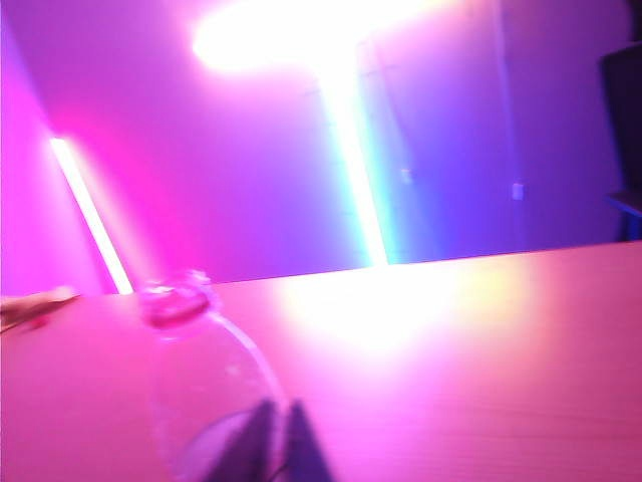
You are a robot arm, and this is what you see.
**Please give distance of the spot at pixel (546, 41) from the spot at pixel (103, 107). Give it in metres.**
Around 2.02 m.

**camera to the spot at pixel (95, 286) distance pls
Give it in metres.**
Around 2.52 m.

**Between the spot at pixel (313, 230) and the spot at pixel (576, 92), which is nearer the lens?**
The spot at pixel (576, 92).

**Depth of the spot at pixel (103, 107) from the viewer, in metres?**
Around 2.32 m.

